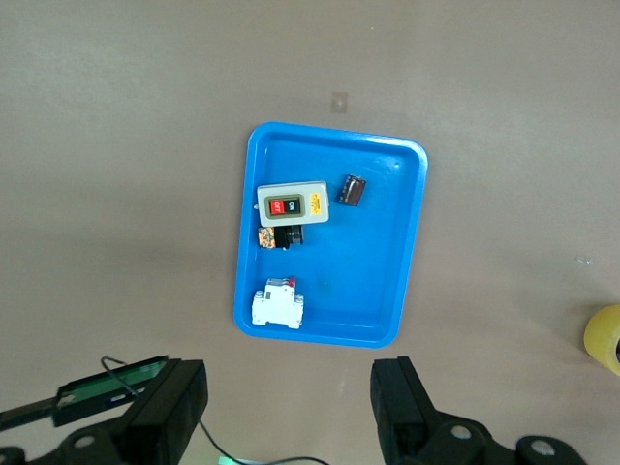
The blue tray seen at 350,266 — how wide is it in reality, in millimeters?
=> 263mm
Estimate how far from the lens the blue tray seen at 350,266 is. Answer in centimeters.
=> 60.8cm
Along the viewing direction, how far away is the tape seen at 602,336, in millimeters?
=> 607mm
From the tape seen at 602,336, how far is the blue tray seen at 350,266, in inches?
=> 16.8in
